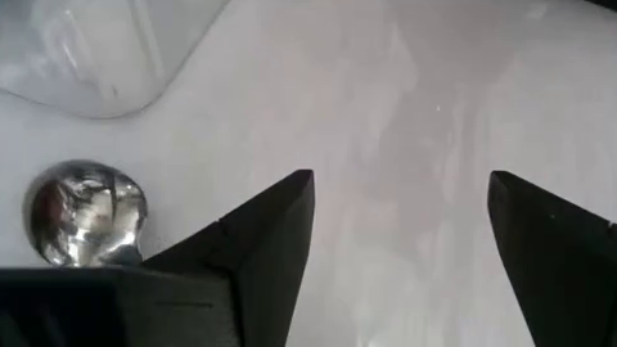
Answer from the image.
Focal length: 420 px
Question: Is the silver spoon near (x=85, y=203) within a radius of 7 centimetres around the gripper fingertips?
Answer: no

